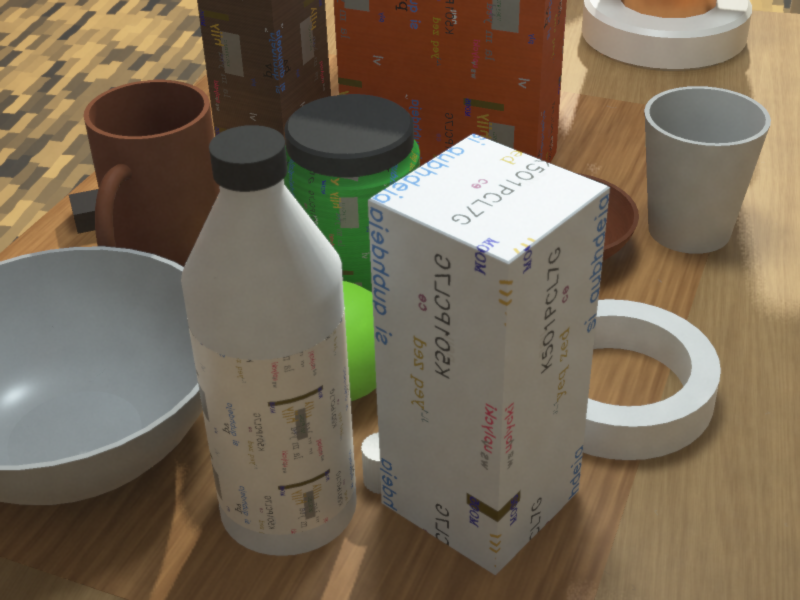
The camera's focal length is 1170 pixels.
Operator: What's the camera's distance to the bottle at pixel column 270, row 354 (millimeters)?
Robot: 485mm.
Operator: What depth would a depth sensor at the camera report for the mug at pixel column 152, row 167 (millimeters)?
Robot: 668mm.
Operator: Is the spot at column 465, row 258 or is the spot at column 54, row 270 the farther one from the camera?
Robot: The spot at column 54, row 270.
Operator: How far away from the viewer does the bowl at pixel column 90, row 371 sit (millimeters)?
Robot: 660mm.
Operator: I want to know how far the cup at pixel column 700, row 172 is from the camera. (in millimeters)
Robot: 706mm.
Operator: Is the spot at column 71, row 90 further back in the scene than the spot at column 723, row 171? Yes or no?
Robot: Yes.
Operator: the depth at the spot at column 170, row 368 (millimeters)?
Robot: 644mm.
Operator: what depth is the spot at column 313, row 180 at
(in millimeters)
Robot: 643mm.
